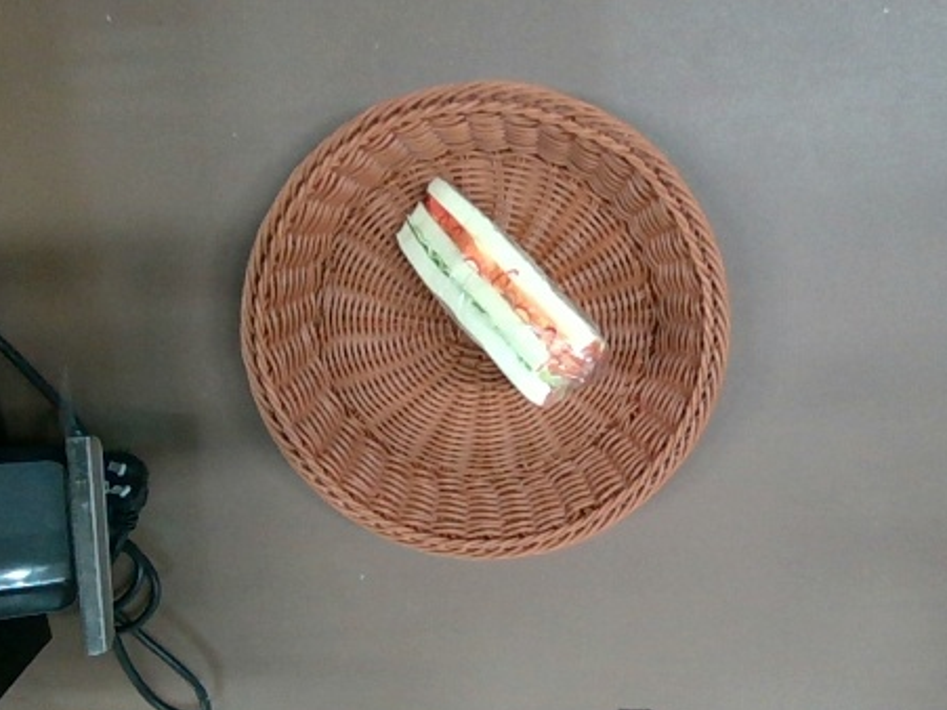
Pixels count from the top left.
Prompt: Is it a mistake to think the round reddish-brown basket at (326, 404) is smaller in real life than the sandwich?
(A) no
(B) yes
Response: (B)

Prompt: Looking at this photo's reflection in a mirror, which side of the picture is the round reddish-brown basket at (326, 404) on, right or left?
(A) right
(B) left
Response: (A)

